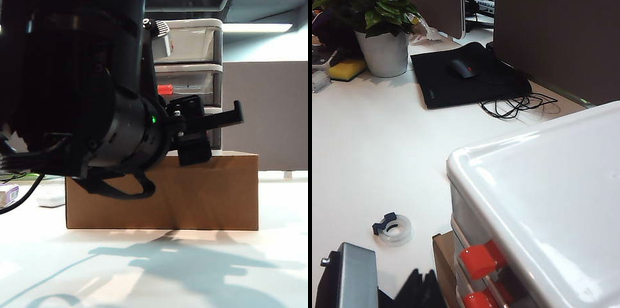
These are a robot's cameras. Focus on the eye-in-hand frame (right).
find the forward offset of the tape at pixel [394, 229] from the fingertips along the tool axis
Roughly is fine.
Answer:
~11 inches
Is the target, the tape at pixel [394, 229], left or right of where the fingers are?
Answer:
left
